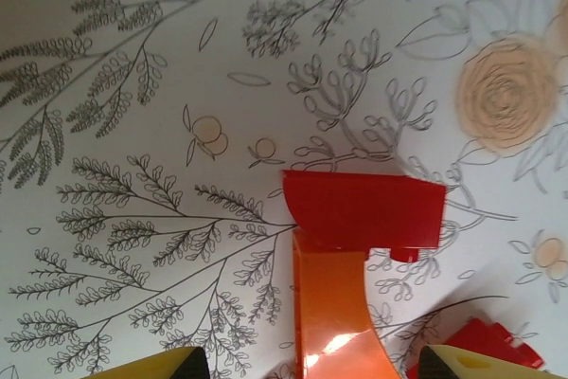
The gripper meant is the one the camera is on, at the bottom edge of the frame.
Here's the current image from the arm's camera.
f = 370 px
Q1. If the end effector should aim straight at the red brick @ (365, 209), what in-plane move is needed (cm)?
A1. right: 1.5; up: 3.1

Q2. Compute the depth of the curved orange brick @ (337, 350) in camera coordinates. Report lengths in cm.
A2. 11.2

Q3. side-to-side offset of the curved orange brick @ (337, 350) from fingertips
Report lengths in cm.
A3. right: 0.8

Q4. How far must you still advance to be level with the red brick @ (365, 209) (cm)?
A4. 2.7

